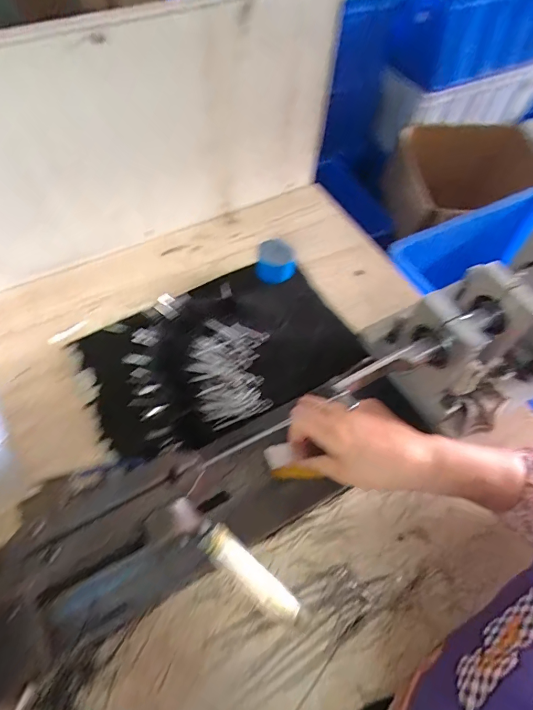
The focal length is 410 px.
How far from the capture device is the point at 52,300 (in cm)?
54.5

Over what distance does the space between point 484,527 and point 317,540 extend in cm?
16.6

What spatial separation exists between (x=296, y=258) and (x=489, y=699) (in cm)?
49.7

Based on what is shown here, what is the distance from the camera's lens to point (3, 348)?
19.56 inches

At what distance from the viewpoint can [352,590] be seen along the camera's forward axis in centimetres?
38.0

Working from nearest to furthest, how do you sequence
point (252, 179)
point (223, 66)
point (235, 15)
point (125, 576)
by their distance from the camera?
point (125, 576)
point (235, 15)
point (223, 66)
point (252, 179)

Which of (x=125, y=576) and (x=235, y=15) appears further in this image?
(x=235, y=15)

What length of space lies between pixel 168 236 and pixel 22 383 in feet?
0.922

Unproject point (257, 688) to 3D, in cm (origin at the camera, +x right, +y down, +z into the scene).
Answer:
(-0.8, 28.0, 34.2)

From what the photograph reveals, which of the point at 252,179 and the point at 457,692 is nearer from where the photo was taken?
the point at 457,692

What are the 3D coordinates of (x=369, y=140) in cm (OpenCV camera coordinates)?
(33.7, -70.1, 133.3)

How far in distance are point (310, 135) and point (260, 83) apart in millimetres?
122

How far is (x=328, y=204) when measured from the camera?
0.658 metres

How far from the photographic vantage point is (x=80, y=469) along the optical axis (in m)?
0.418

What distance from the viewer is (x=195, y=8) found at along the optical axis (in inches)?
16.74

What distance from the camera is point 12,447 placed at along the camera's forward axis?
0.438m

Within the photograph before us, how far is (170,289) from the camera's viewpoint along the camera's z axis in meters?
0.568

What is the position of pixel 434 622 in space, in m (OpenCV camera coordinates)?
(0.153, 0.243, 0.370)

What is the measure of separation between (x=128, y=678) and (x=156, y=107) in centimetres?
58.6

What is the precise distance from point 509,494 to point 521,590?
0.269 ft

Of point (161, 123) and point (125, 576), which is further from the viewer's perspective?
point (161, 123)

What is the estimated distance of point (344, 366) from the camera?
49.9cm

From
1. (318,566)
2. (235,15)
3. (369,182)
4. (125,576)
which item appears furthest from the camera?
(369,182)
